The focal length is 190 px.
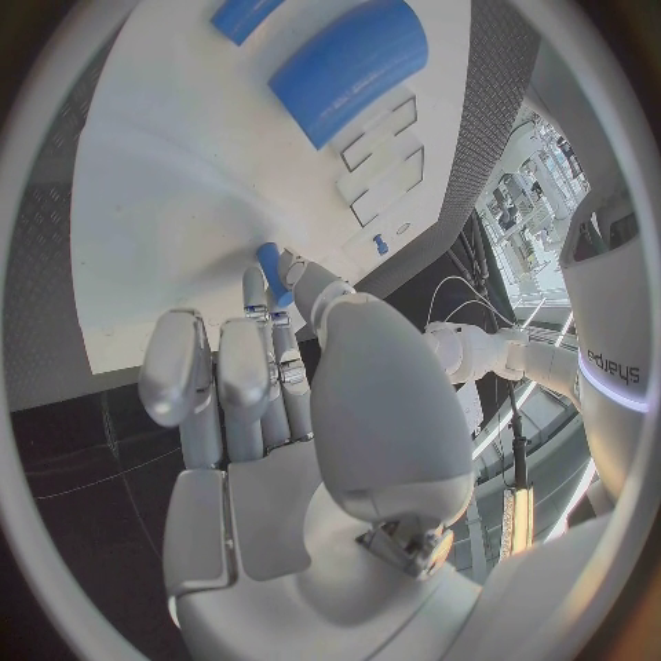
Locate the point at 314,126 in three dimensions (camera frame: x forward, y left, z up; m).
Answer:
(0.056, 0.004, 0.064)

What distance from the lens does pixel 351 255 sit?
23.8cm

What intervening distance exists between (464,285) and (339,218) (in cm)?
77.5

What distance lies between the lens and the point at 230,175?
7.8 cm

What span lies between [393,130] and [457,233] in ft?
1.752

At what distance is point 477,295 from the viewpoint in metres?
0.616

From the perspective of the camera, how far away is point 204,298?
0.494 feet

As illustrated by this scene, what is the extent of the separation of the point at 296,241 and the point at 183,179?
0.104m

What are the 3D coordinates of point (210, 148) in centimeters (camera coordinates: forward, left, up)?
(6.0, 5.3, 6.7)

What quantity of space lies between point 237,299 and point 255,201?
104 millimetres

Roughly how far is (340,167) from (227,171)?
0.246ft

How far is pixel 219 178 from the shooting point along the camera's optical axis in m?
0.076

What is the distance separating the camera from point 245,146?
7.0cm

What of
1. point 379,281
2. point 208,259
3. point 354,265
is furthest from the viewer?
point 379,281

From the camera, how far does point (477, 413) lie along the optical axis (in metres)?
0.960

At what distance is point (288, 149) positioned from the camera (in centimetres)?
8.3

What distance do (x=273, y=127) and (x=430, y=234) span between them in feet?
1.244

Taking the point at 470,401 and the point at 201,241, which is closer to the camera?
the point at 201,241

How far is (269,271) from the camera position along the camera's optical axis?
0.124 metres

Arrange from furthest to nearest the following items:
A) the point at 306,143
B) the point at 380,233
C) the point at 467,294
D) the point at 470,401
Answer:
the point at 470,401
the point at 467,294
the point at 380,233
the point at 306,143

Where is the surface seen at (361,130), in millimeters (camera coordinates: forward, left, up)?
(85, -22, 95)

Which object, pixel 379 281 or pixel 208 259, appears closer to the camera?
pixel 208 259

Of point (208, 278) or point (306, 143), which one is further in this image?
point (208, 278)
